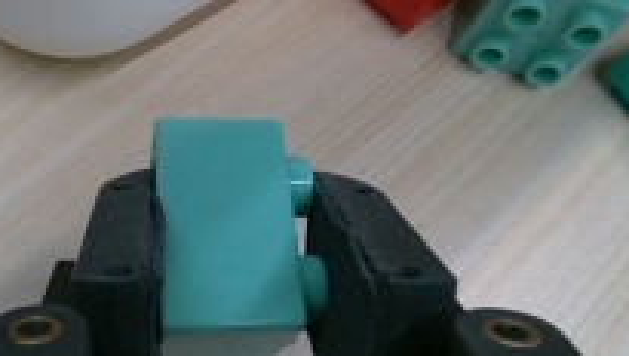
What is the distance between the camera and the point at (x=424, y=280)?
The camera depth at the point at (x=424, y=280) is 72 millimetres.
Give the 3D distance separating the point at (x=424, y=280) and the teal brick near (x=225, y=240).
Straight-line distance, the point at (x=424, y=280) to the teal brick near (x=225, y=240): 24 millimetres.
Find the depth of the teal brick near (x=225, y=240).
In this image, the depth of the teal brick near (x=225, y=240) is roughly 82 millimetres.
In this picture, how far from the camera is the point at (x=108, y=259)?
The camera is separated from the point at (x=108, y=259) by 68 millimetres.
